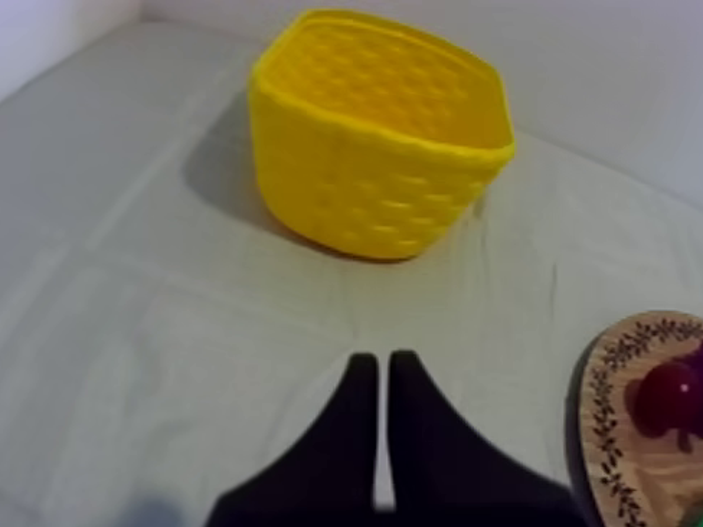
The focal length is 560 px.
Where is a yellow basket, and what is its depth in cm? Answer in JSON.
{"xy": [382, 157], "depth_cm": 34.3}
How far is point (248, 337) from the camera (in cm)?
34.7
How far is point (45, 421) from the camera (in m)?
0.261
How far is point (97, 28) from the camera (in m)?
0.574
